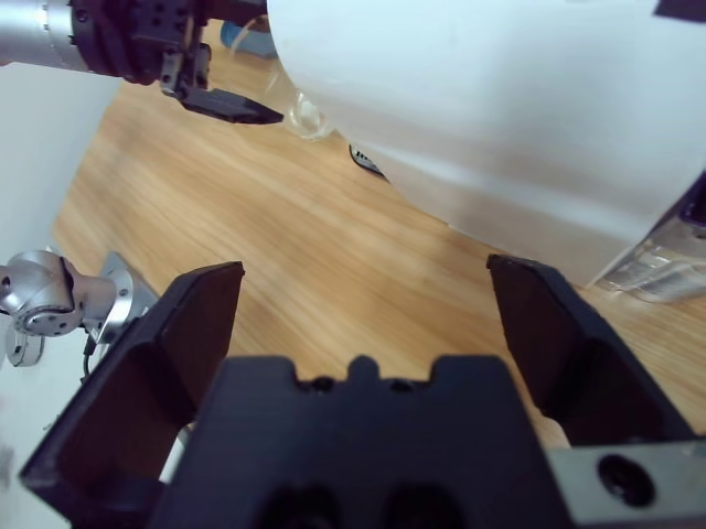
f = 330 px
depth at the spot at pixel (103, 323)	0.490 m
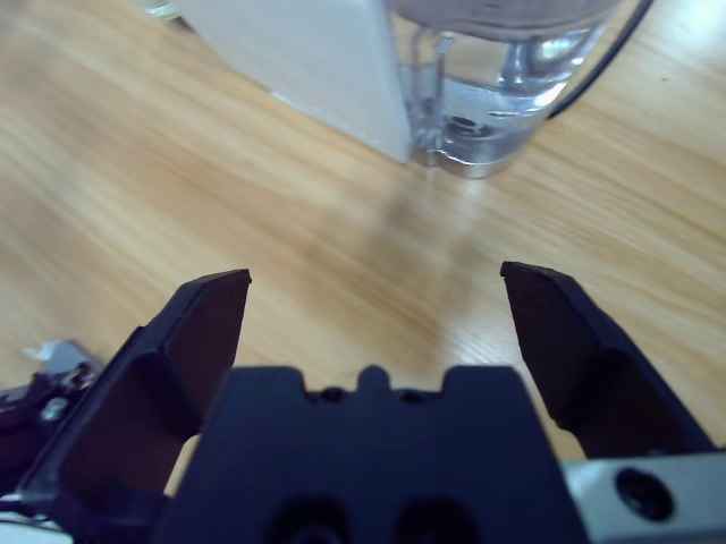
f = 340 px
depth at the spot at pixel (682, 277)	0.211 m
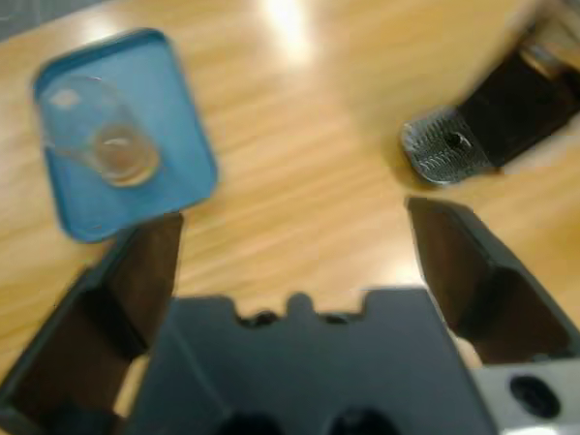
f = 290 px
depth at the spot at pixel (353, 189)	0.314 m
